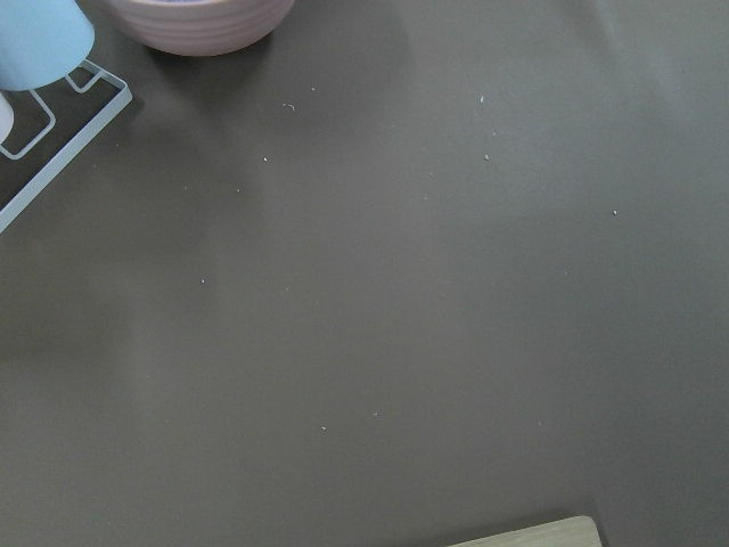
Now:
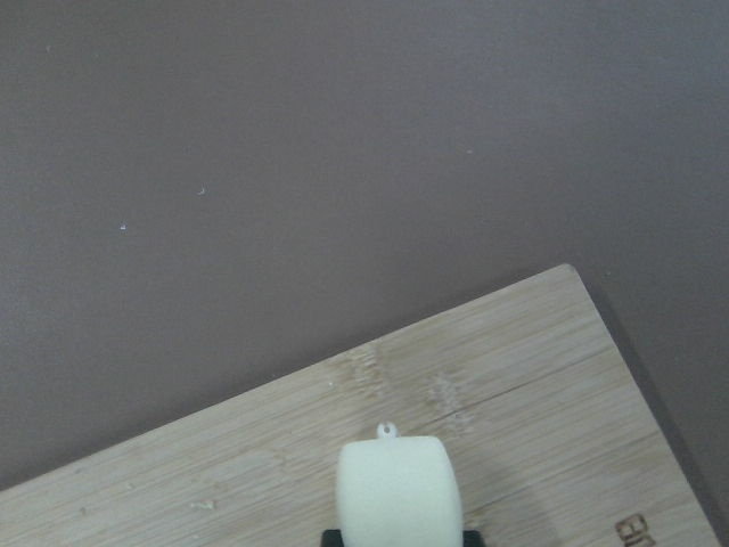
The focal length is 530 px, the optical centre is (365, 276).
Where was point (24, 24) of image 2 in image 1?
[270, 265]
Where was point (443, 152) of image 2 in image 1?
[524, 420]
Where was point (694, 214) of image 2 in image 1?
[663, 494]
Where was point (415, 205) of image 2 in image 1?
[503, 452]
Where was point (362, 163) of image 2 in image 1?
[474, 416]
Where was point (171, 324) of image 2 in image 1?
[344, 501]
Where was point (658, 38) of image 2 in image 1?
[658, 372]
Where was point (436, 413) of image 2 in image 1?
out of view
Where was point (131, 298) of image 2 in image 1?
[321, 477]
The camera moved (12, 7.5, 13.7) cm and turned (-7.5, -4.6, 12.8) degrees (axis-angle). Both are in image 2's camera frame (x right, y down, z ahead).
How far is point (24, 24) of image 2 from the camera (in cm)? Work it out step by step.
In image 1: (270, 265)
Lens distortion: small
With the camera's turn undone = (270, 265) rotated by (7.5, 4.6, -12.8) degrees = (305, 213)
Shift in x = 305 − 24 = 281 px
Pixels from centre = 305 − 365 = -60 px
Depth = (focal length × move right − pixels from centre × move ahead) / shift = (530 × 12 − (-60) × 13.7) / 281 = (6360 − (-822)) / 281 = 7182 / 281 = 25.6 cm
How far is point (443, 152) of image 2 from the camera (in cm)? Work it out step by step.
In image 1: (524, 420)
Lens distortion: small
With the camera's turn undone = (524, 420) rotated by (7.5, 4.6, -12.8) degrees = (588, 308)
Shift in y = 308 − 152 = 156 px
Pixels from centre = 308 − 276 = 32 px
Depth = (focal length × move down − pixels from centre × move ahead) / shift = (530 × 7.5 − 32 × 13.7) / 156 = (3975 − 438.4) / 156 = 3536.6 / 156 = 22.7 cm
